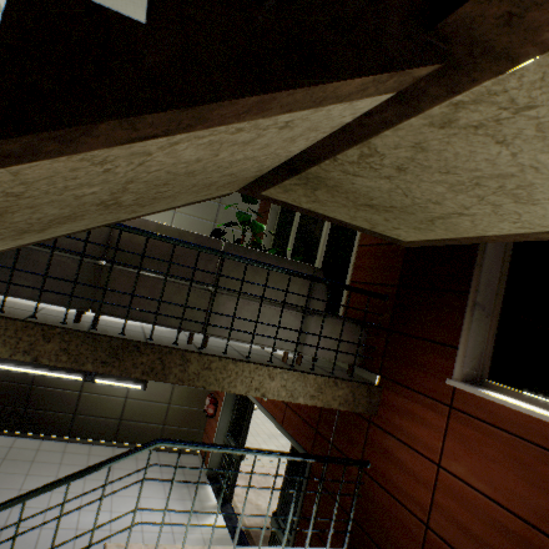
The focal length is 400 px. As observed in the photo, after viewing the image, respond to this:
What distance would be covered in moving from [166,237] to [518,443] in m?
3.25

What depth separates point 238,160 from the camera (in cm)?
197

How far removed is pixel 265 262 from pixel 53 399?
7154 millimetres

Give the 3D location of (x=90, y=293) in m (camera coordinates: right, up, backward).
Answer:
(-1.70, -0.17, -3.61)

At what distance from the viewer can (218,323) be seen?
404 cm

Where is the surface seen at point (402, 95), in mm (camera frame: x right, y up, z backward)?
(506, 716, -1591)

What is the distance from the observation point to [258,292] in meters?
4.21

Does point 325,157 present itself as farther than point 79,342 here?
No

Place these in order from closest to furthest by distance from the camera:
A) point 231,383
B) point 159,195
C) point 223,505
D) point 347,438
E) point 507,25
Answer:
1. point 507,25
2. point 159,195
3. point 231,383
4. point 347,438
5. point 223,505

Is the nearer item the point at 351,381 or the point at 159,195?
the point at 159,195

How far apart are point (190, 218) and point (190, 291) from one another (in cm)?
605

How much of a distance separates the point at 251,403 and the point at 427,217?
241 inches

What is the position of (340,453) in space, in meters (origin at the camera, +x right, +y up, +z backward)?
(0.75, -2.08, -4.77)

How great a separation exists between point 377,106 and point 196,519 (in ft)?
25.3

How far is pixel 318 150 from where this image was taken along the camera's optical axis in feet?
7.66

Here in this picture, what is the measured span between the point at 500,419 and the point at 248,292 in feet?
7.90

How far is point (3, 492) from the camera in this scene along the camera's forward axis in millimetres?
6528

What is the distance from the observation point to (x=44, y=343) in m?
3.17

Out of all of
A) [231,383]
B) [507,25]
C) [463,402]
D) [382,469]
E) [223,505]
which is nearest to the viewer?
[507,25]

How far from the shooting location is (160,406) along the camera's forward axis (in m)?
9.48

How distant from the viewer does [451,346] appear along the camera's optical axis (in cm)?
367

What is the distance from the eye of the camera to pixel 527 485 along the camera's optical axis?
9.27 ft

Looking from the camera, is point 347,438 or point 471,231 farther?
point 347,438
